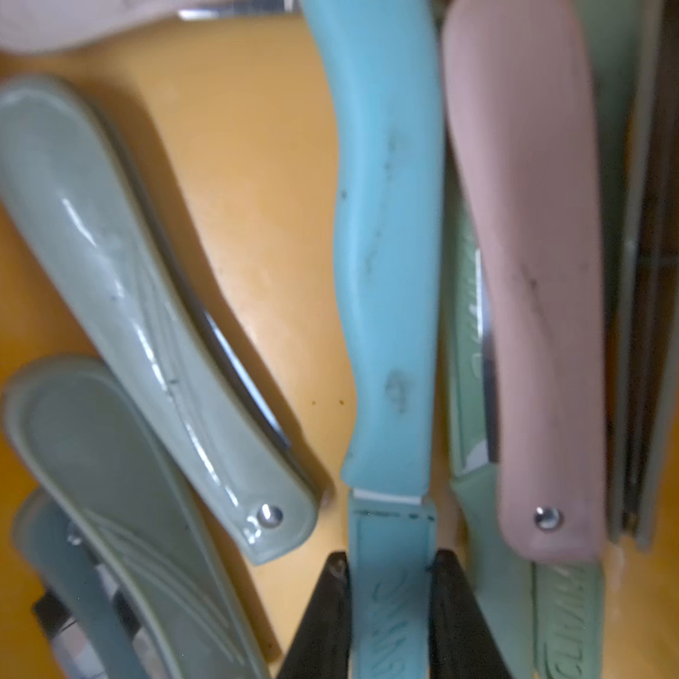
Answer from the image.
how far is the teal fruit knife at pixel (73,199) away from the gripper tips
Approximately 9.6cm.
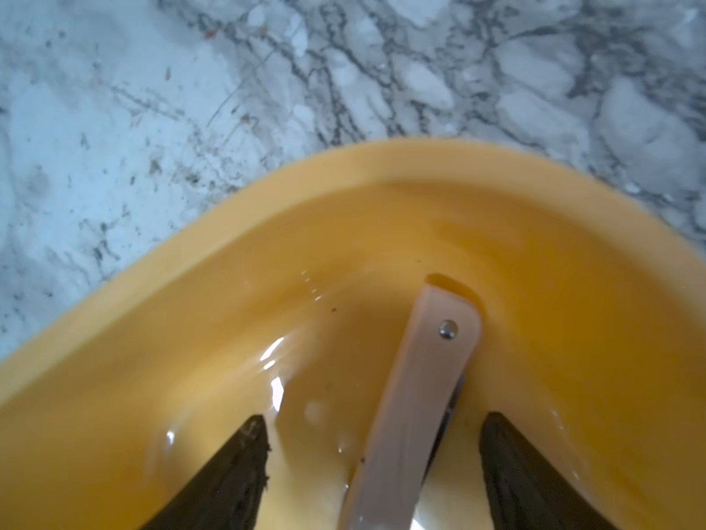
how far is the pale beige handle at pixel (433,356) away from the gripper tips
Approximately 3.1cm.
